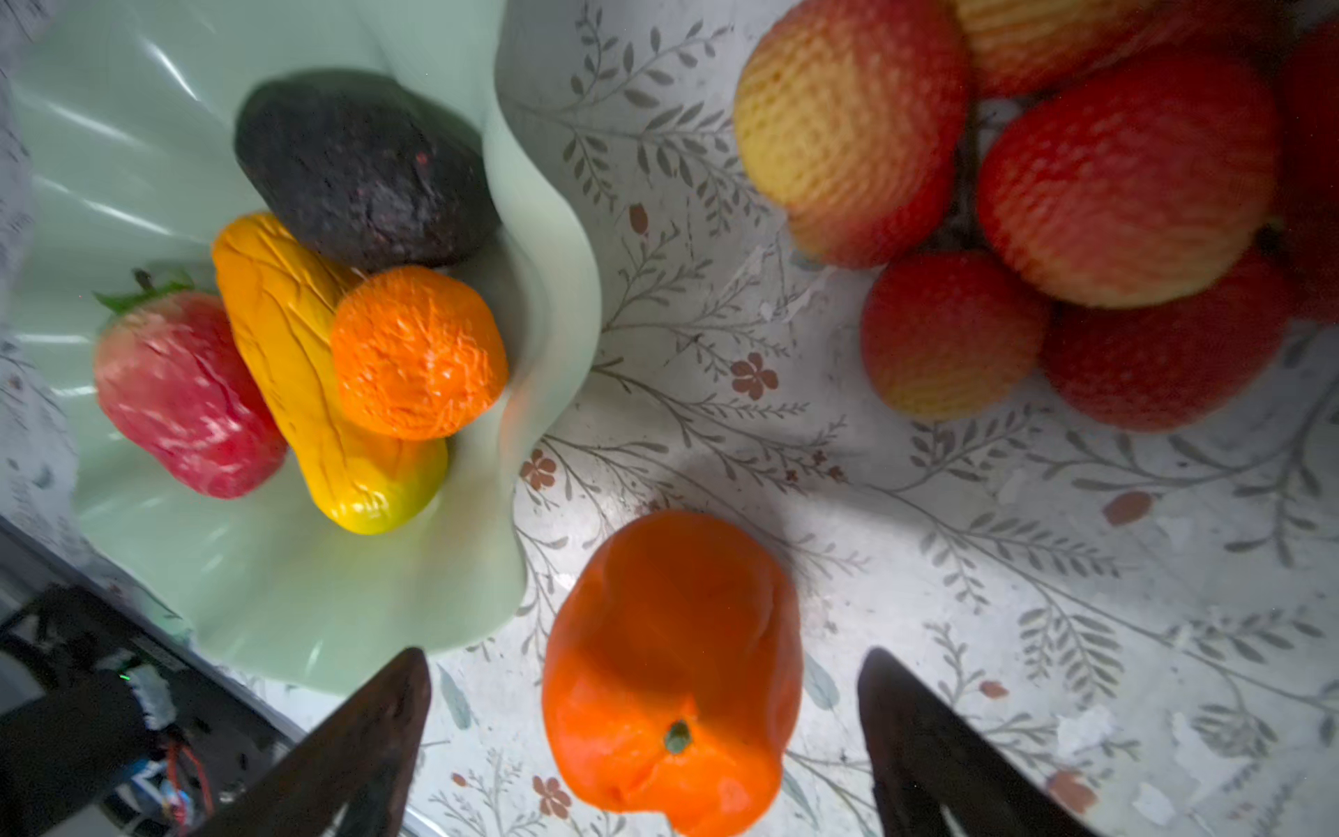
Turn the picture a quarter turn counterclockwise: would the dark avocado be below or above the red-green strawberry-like fruit at (1127,178)? below
After a horizontal flip of the image, would the red-green strawberry-like fruit at (1127,178) sit on the right side of the dark avocado? no
If you read the image row by row starting at the top edge, which of the small orange at (415,341) or the dark avocado comes up first? the dark avocado
If you read the photo like a line of English text, does the pale green fruit bowl at (304,600) come before or after the middle? before
Which of the red-green strawberry-like fruit at (1127,178) or the dark avocado could the wrist camera touch with a shorter straight move? the red-green strawberry-like fruit
